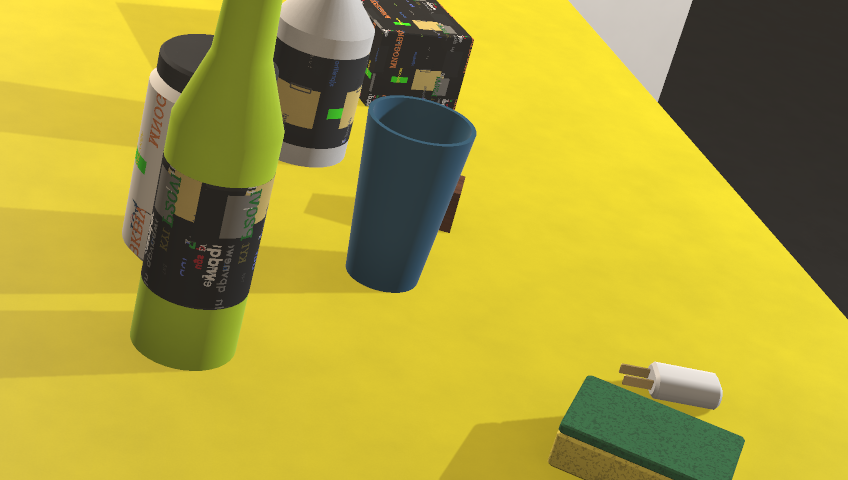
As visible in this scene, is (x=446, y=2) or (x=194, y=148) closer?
(x=194, y=148)

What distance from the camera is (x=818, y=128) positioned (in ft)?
11.148

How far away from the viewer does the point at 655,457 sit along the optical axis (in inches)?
33.34

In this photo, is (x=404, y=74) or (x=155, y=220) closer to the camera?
(x=155, y=220)

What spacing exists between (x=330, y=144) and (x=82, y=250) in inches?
9.19

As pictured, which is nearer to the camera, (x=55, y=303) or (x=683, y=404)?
(x=55, y=303)

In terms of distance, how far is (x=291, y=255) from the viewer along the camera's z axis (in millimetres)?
1002

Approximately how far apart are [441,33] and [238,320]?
438 millimetres

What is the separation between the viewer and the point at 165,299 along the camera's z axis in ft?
2.768

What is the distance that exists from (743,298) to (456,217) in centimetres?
20.9

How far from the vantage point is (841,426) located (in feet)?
3.226

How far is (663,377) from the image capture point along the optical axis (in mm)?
950

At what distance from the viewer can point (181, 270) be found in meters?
0.833

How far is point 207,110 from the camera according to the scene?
2.615 ft

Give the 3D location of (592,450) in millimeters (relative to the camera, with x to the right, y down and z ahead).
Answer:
(91, 114, 853)

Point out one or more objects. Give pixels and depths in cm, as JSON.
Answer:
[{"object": "plug", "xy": [675, 384], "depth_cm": 94.9}, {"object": "box", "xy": [415, 52], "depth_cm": 123.0}]

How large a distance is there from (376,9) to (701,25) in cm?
270.7

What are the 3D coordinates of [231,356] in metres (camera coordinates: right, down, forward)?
(-0.108, 0.065, 0.881)
